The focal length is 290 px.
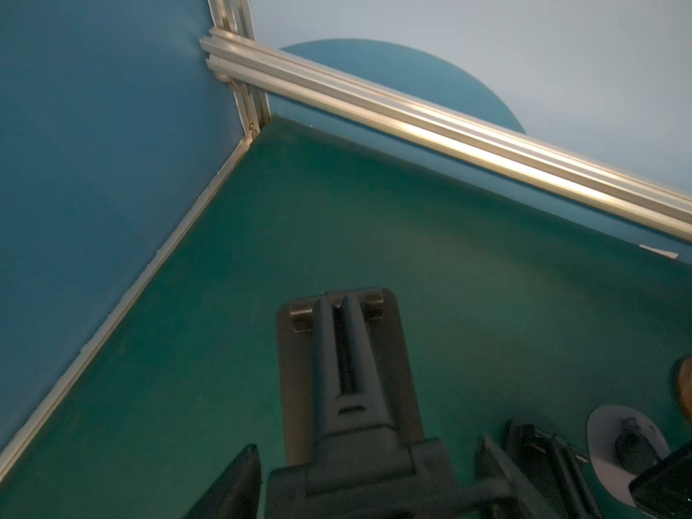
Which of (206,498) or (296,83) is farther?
(296,83)

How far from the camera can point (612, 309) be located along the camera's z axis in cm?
32.2

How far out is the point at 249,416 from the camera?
0.254 metres

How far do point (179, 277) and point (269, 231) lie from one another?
10.3 centimetres

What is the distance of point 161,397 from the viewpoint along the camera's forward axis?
0.851 feet

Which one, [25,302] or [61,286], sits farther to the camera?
[61,286]

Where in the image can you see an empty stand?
(299,372)

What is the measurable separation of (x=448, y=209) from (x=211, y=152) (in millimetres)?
315

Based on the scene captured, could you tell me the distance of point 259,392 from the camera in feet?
0.864

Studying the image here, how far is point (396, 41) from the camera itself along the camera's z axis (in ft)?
1.041

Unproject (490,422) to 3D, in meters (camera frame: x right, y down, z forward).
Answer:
(0.138, 0.145, 0.258)

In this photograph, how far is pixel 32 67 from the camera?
237 millimetres

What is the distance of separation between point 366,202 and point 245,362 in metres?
0.223

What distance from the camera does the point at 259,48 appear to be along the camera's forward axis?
35.6 cm

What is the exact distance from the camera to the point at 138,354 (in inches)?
10.87

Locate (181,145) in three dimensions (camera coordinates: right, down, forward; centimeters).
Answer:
(-19.1, -12.1, 36.3)

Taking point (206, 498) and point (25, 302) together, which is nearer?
point (206, 498)

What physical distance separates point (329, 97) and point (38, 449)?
400mm
